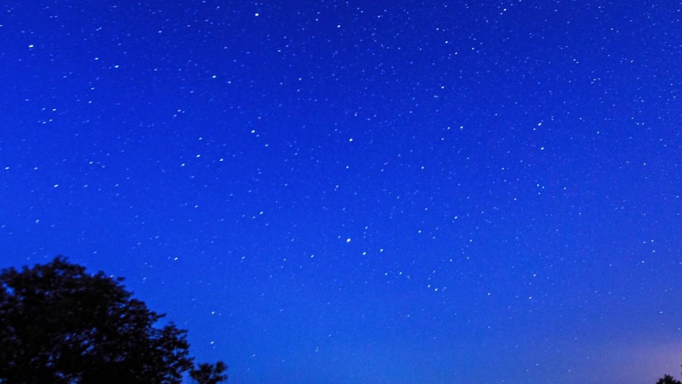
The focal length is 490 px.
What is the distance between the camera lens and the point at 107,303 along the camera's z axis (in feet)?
55.0

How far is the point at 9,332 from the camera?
15.7m

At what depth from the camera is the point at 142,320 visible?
17837 millimetres

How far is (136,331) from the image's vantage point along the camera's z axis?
57.8ft

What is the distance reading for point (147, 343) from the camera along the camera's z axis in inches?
700

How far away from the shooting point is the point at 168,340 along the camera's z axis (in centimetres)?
1831

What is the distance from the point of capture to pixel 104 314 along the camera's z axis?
54.6 ft

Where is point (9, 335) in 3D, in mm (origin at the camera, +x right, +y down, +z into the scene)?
(-10452, 4519, 15606)

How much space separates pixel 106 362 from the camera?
1665cm

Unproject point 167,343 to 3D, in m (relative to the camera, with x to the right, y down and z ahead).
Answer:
(-6.41, 5.63, 18.29)

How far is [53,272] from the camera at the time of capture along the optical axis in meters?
16.7
